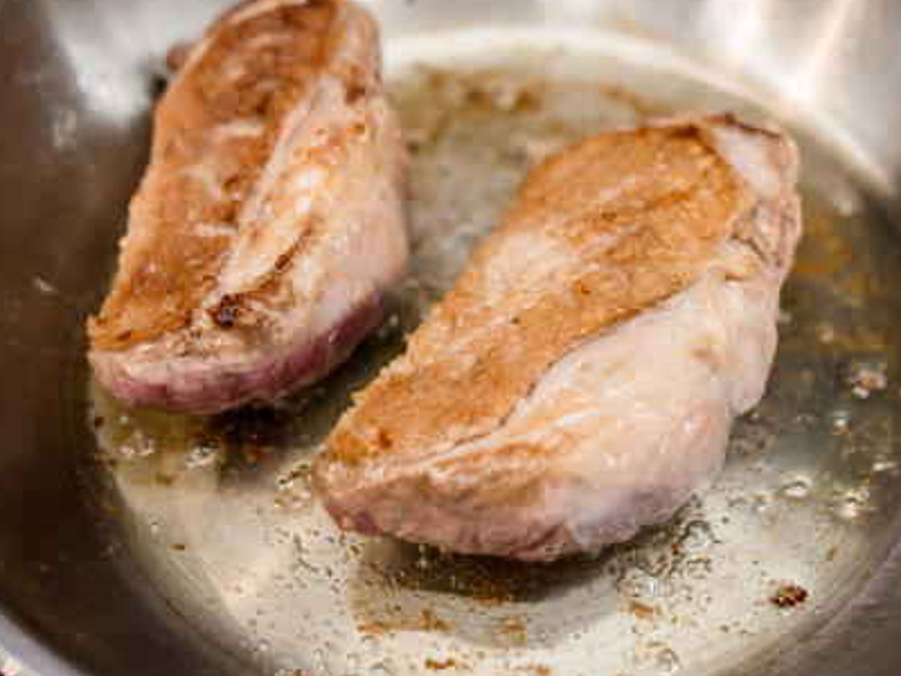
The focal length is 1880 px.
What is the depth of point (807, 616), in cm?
40.3
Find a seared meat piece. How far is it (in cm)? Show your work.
Location: (582, 350)
Edges: (397, 535), (789, 143)
Apparent size = √((789 - 397)² + (535 - 143)²) = 554 px
Actual size ≈ 12.0 cm
Depth = focal length · actual size / apparent size = 1880 · 12.0 / 554 = 40.7 cm
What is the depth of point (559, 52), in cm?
52.3
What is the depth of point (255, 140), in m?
0.450
